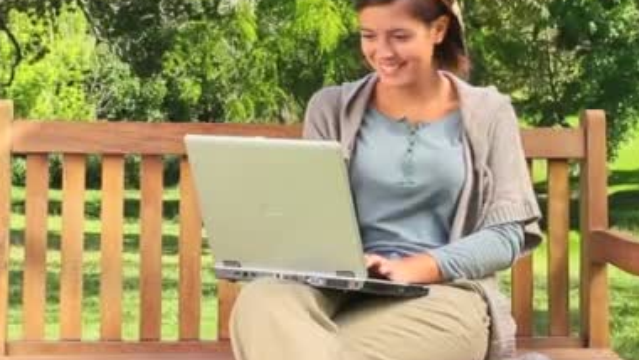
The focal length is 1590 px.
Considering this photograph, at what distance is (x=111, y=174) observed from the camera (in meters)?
4.49

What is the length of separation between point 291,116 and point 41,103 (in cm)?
652

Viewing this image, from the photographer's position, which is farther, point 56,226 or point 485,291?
point 56,226

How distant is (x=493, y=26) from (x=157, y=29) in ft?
51.4

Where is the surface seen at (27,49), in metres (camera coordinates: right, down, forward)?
(-6.04, -2.70, 33.08)

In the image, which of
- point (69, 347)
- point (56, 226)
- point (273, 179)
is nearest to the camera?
point (273, 179)

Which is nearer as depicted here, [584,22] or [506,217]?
[506,217]

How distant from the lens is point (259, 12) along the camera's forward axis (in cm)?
3045

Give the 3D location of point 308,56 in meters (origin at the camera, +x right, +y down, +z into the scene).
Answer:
(-0.20, -2.30, 29.54)

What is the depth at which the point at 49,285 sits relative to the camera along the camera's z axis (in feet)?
47.2

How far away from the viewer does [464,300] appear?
12.6 feet

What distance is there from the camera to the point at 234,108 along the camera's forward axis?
30.9 m

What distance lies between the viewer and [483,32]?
29401mm

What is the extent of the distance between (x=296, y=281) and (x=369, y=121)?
0.61m

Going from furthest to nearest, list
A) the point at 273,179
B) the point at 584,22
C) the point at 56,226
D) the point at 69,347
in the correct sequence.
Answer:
the point at 584,22, the point at 56,226, the point at 69,347, the point at 273,179

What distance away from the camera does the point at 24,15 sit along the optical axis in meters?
32.3

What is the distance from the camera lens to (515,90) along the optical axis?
34.7m

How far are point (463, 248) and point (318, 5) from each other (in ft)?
78.9

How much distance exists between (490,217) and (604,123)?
72 centimetres

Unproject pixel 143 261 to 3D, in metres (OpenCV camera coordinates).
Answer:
(-0.49, 0.23, 4.45)

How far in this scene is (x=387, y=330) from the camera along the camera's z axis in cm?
369

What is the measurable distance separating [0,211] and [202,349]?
669 millimetres

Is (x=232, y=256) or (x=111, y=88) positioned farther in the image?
(x=111, y=88)
